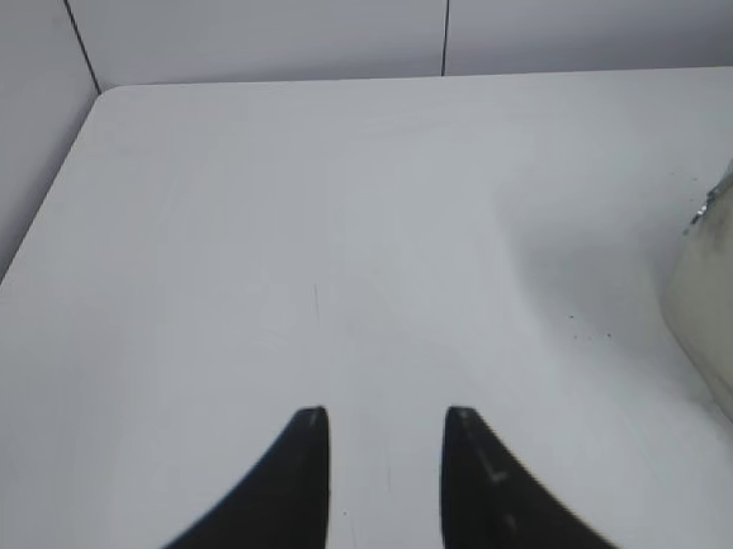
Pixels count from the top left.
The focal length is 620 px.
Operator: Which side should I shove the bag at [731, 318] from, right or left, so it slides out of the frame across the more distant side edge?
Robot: right
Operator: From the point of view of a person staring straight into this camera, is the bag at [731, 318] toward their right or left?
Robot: left
